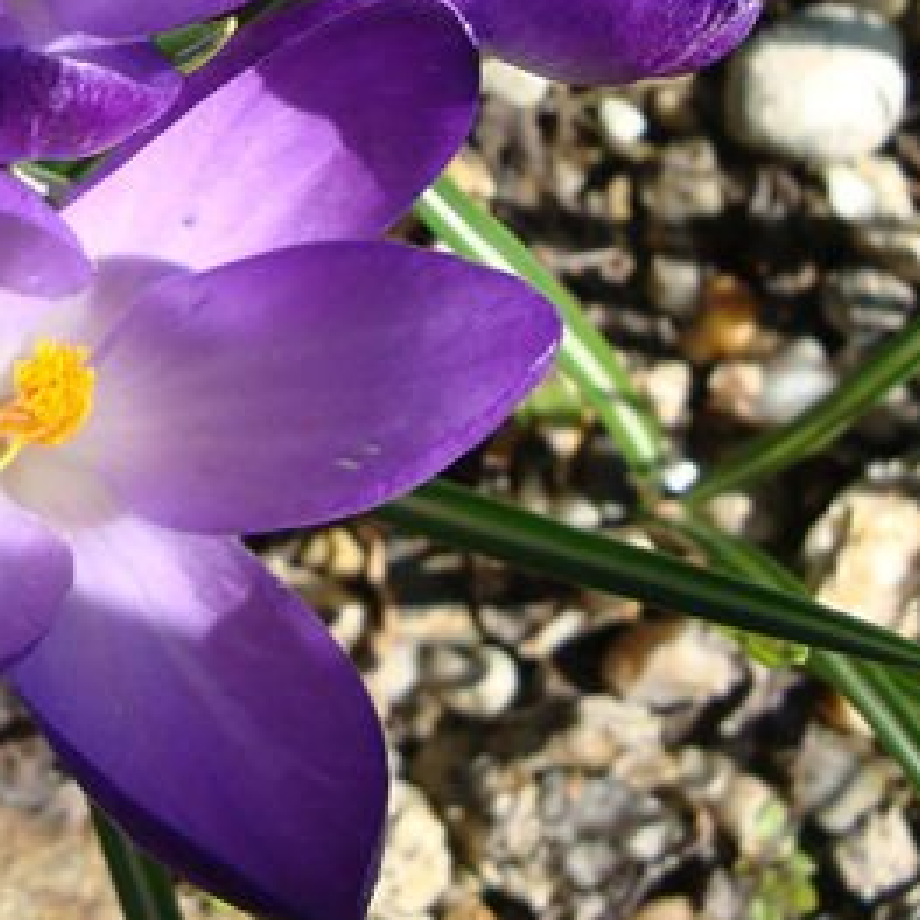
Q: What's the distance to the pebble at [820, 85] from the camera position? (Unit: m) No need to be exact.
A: Somewhere near 0.32 metres.
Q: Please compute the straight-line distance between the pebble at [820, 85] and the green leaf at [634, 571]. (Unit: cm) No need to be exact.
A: Roughly 10 centimetres in a straight line.
